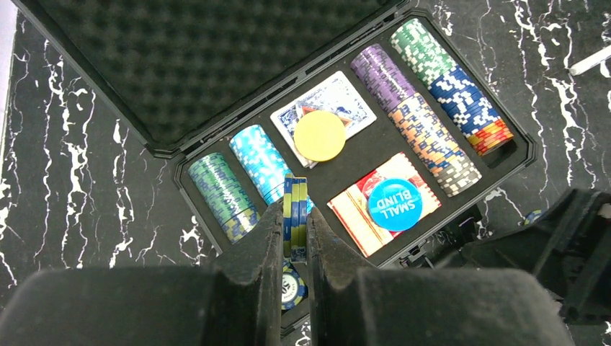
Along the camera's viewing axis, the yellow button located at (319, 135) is 30.2 centimetres out.
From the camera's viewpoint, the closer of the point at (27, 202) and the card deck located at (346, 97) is the card deck located at (346, 97).
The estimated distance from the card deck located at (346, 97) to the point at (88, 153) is 32.4 centimetres.
